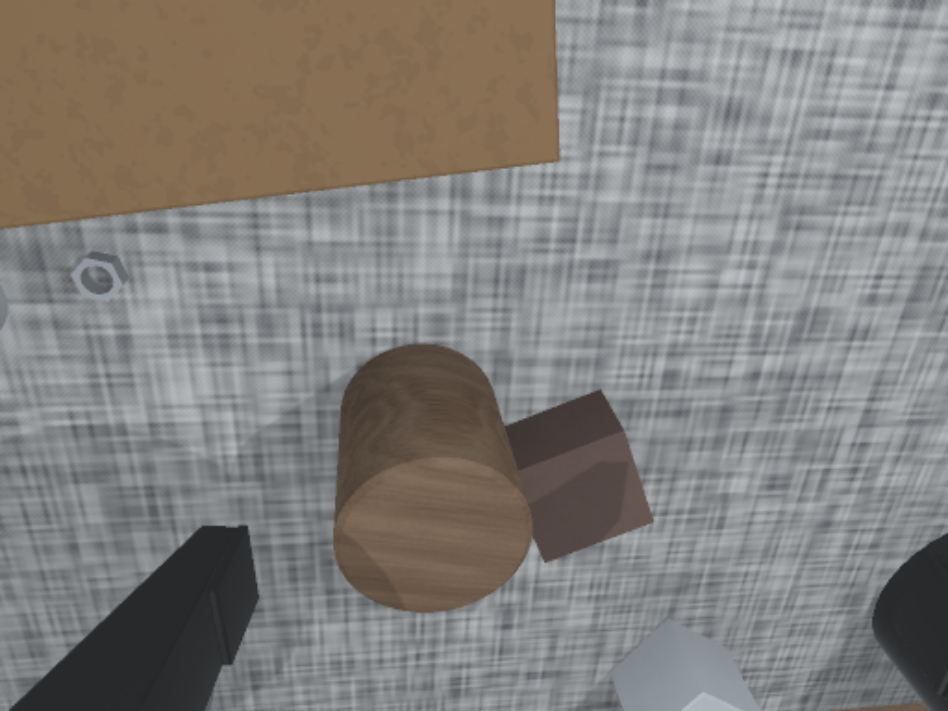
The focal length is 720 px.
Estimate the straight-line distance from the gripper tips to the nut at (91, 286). 12.7 cm
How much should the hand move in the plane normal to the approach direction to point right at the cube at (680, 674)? Right: 4.7 cm / down: 10.9 cm
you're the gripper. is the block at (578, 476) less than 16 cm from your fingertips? Yep
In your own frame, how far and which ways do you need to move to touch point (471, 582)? Left: 1.9 cm / down: 2.7 cm / forward: 2.5 cm
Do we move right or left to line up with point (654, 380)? Right
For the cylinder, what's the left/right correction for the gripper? Left: 2.7 cm
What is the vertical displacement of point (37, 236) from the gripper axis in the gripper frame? Up: 3.8 cm
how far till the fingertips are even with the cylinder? 2.3 cm
